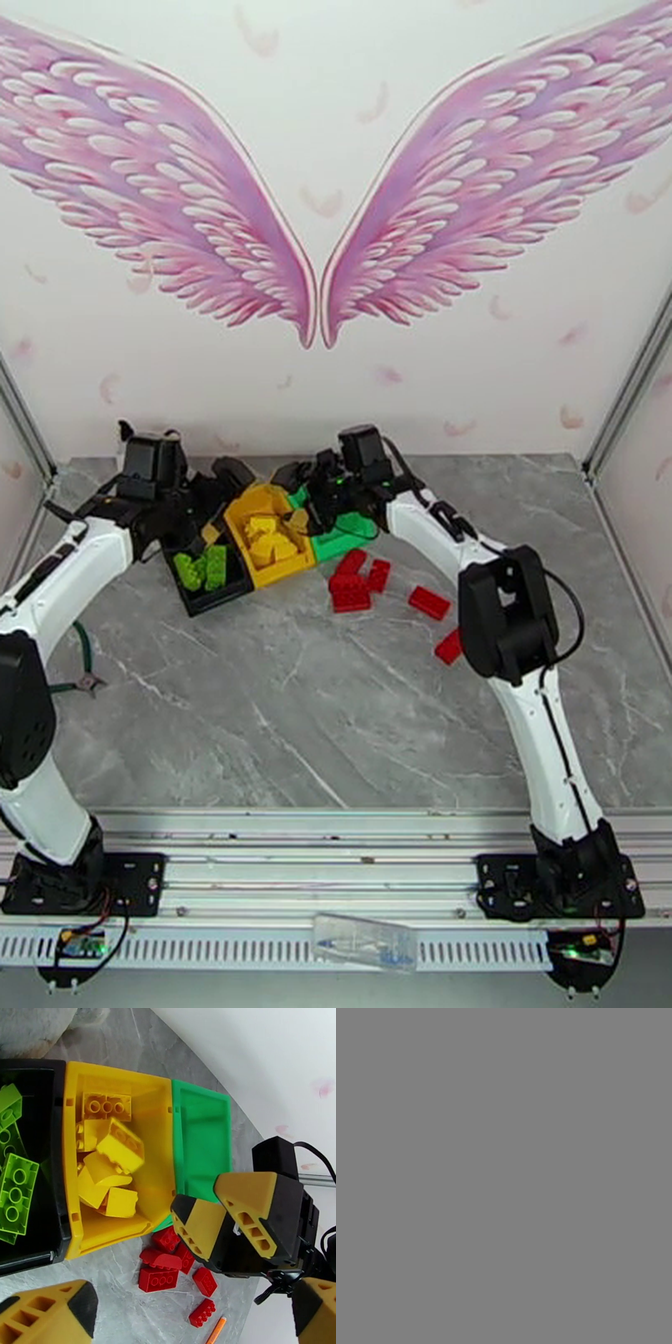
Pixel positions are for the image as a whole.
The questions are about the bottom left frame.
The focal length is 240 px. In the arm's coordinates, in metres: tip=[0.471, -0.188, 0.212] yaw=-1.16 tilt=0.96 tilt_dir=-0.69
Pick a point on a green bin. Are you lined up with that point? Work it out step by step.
Green bin: at (203, 1139)
Going straight down, the gripper lands at: (77, 1231)
Error right in the picture ≈ 0.224 m
Error up in the picture ≈ 0.084 m
Picture right, in the arm's axes = (cos(yaw), sin(yaw)) = (cos(-1.16), sin(-1.16)) = (0.399, -0.917)
Picture up, in the arm's axes = (-sin(yaw), cos(yaw)) = (0.917, 0.399)
Move = error right * picture right + error up * picture up = 0.224 * (0.399, -0.917) + 0.084 * (0.917, 0.399) = (0.166, -0.172) m
New position = tip + move = (0.471, -0.188) + (0.166, -0.172) = (0.637, -0.360) m
Length of the move = sqrt(0.166^2 + (-0.172)^2) = 0.239 m
Lined up (within 0.02 m)? 0.239 >= 0.02, so no
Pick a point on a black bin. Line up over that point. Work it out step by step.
Black bin: at (18, 1263)
Going straight down, the gripper lands at: (77, 1231)
Error right in the picture ≈ -0.054 m
Error up in the picture ≈ -0.031 m
Picture right, in the arm's axes = (cos(yaw), sin(yaw)) = (cos(-1.16), sin(-1.16)) = (0.399, -0.917)
Picture up, in the arm's axes = (-sin(yaw), cos(yaw)) = (0.917, 0.399)
Move = error right * picture right + error up * picture up = -0.054 * (0.399, -0.917) + (-0.031) * (0.917, 0.399) = (-0.050, 0.037) m
New position = tip + move = (0.471, -0.188) + (-0.050, 0.037) = (0.421, -0.151) m
Length of the move = sqrt((-0.050)^2 + 0.037^2) = 0.062 m
Lined up already (within 0.02 m)? 0.062 >= 0.02, so no
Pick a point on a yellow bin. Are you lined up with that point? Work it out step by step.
Yellow bin: at (159, 1117)
Going straight down, the gripper lands at: (77, 1231)
Error right in the picture ≈ 0.102 m
Error up in the picture ≈ 0.099 m
Picture right, in the arm's axes = (cos(yaw), sin(yaw)) = (cos(-1.16), sin(-1.16)) = (0.399, -0.917)
Picture up, in the arm's axes = (-sin(yaw), cos(yaw)) = (0.917, 0.399)
Move = error right * picture right + error up * picture up = 0.102 * (0.399, -0.917) + 0.099 * (0.917, 0.399) = (0.131, -0.054) m
New position = tip + move = (0.471, -0.188) + (0.131, -0.054) = (0.602, -0.242) m
Length of the move = sqrt(0.131^2 + (-0.054)^2) = 0.142 m
Lined up (within 0.02 m)? 0.142 >= 0.02, so no
